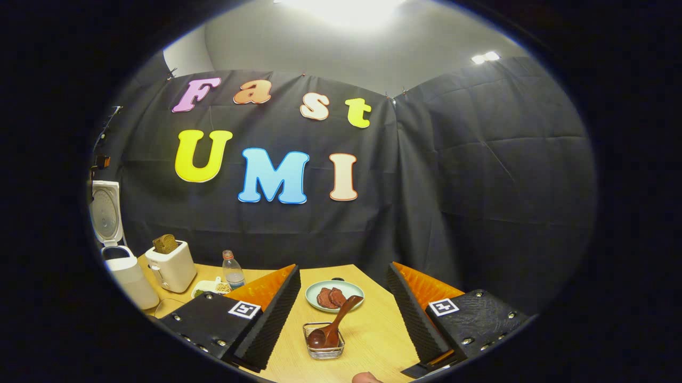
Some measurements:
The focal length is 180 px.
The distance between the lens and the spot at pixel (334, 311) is 39 centimeters.
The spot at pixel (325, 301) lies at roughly 44 centimeters from the camera.
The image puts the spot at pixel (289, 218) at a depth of 80 centimeters.
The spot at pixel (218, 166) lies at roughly 66 centimeters from the camera.
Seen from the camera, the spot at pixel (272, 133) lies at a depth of 78 centimeters.
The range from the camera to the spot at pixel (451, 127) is 72 centimeters.
